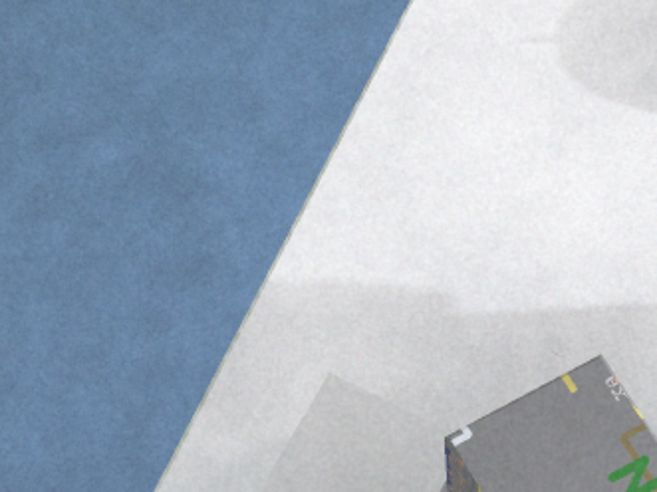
Input: Compare the depth of the point at [505, 409] and the point at [40, 239]. Which is farther?
A) the point at [40, 239]
B) the point at [505, 409]
Output: A
Input: Depth order question: does the point at [78, 217] come after the point at [294, 270] going away from the camera?
A) No
B) Yes
Output: B
Input: Give the 3D distance separating the point at [294, 270] and the point at [461, 459].
A) 465 millimetres
B) 229 millimetres
Output: B
Input: Calculate the distance from the point at [505, 409] to the point at [40, 239].
A) 830 millimetres
B) 1329 millimetres
C) 518 millimetres
D) 323 millimetres
Output: B
Input: between the point at [461, 459] and the point at [439, 443] which is further from camera
A) the point at [439, 443]
B) the point at [461, 459]
Output: A
Input: What's the spatial distance between the point at [439, 443] and the point at [0, 274]?
A) 1185 millimetres
B) 2071 millimetres
C) 3620 millimetres
D) 678 millimetres
Output: A
Input: Let me know the depth of the point at [0, 274].
A) 3055 millimetres
B) 1616 millimetres
Output: B
